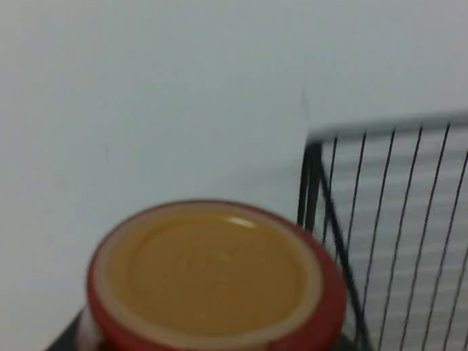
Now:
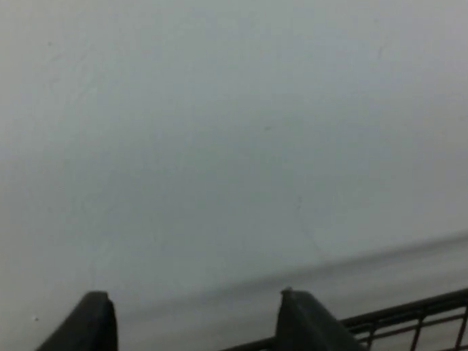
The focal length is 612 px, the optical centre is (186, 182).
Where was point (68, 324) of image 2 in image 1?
on the gripper
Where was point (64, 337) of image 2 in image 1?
on the gripper
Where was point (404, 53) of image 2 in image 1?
out of view
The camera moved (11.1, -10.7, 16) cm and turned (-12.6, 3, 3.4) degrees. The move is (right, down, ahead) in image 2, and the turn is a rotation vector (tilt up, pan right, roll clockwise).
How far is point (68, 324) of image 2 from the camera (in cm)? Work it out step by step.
Same point in image 1: it moves with the camera, so can't triangulate
Depth by eye ≈ 9.8 cm
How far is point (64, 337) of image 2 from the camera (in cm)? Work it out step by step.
Same point in image 1: it moves with the camera, so can't triangulate
Depth by eye ≈ 9.4 cm
